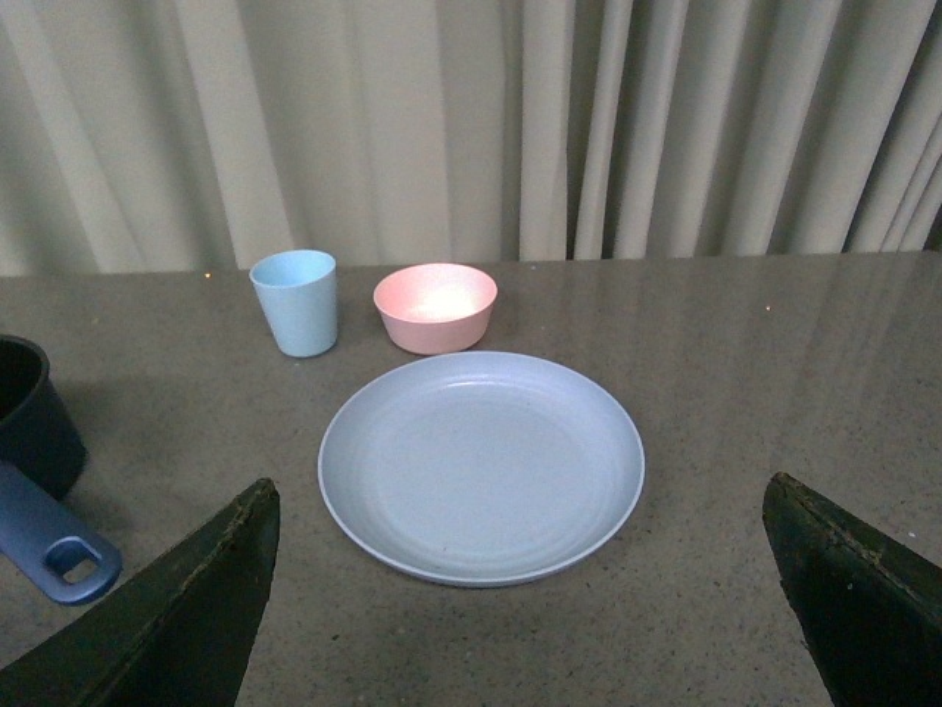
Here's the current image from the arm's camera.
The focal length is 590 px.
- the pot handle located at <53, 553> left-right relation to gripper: left
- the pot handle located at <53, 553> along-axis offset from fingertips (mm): 110
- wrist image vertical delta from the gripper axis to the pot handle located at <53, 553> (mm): down: 141
